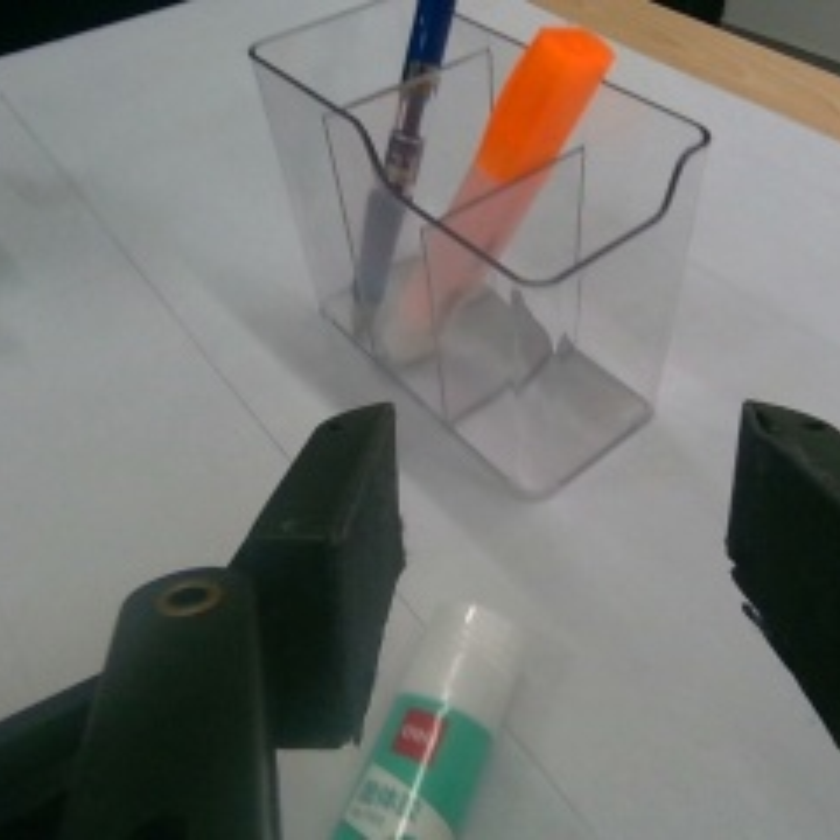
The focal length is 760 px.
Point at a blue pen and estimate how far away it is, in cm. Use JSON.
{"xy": [362, 295], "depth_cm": 25.0}
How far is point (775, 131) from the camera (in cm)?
37.3
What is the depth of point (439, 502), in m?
0.237
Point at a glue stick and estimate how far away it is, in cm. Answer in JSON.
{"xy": [421, 775], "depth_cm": 16.1}
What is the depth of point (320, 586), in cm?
7.1
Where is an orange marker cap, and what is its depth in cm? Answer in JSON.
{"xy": [558, 71], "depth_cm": 18.9}
